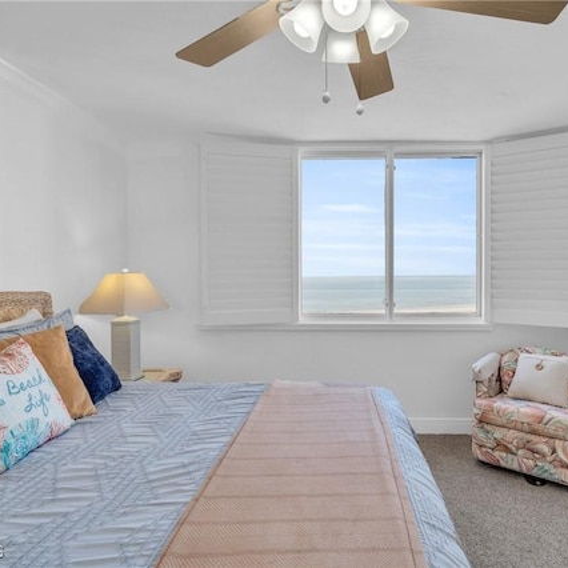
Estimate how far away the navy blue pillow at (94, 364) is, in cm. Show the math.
Edge pixels: (73, 326), (108, 396)
True size ~ 38.9 cm
Size in pixels = sqrt((108 - 73)**2 + (396 - 326)**2) = 78 px
Focal length ~ 440 px
Depth = focal length * true size / size in pixels = 440 * 38.9 / 78 = 219.4 cm
